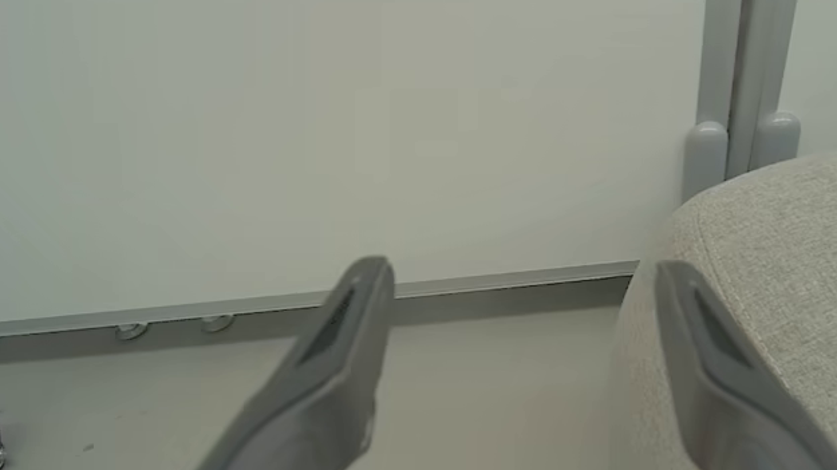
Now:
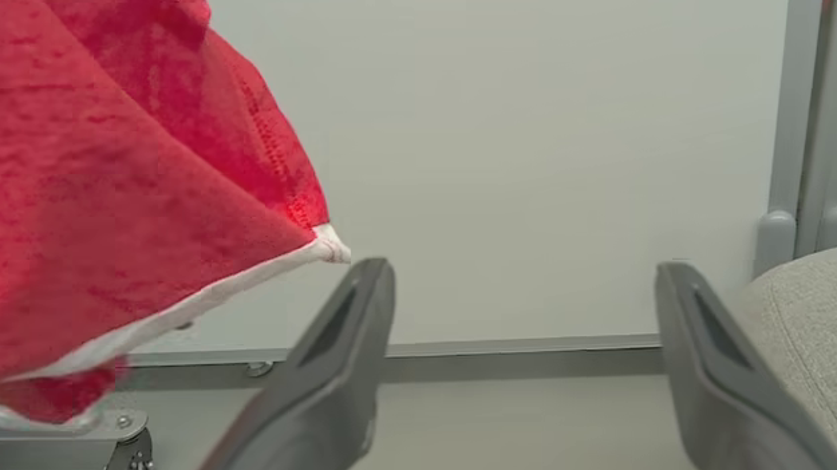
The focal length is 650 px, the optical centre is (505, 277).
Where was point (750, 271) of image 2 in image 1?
[676, 197]
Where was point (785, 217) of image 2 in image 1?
[716, 129]
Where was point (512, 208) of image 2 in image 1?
[400, 130]
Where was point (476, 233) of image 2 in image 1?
[360, 162]
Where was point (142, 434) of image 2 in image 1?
out of view
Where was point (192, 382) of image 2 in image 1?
[53, 350]
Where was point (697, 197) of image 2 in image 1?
[614, 110]
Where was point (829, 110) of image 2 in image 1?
[763, 0]
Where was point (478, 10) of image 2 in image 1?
out of view
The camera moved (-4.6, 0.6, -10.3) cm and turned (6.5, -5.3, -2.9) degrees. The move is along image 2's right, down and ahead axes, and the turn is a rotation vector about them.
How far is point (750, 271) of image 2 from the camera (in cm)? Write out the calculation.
Match in image 1: (676, 197)
Lens distortion: small
Without the rotation = (676, 197) rotated by (-6.5, 5.3, 2.9) degrees = (743, 280)
Parallax in y = 280 − 271 = 9 px, too small to triangulate
Depth ≈ 77.6 cm
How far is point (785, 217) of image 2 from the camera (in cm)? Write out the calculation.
Match in image 1: (716, 129)
Lens distortion: small
Without the rotation = (716, 129) rotated by (-6.5, 5.3, 2.9) degrees = (786, 214)
Parallax in y = 214 − 217 = -3 px, too small to triangulate
Depth ≈ 72.7 cm
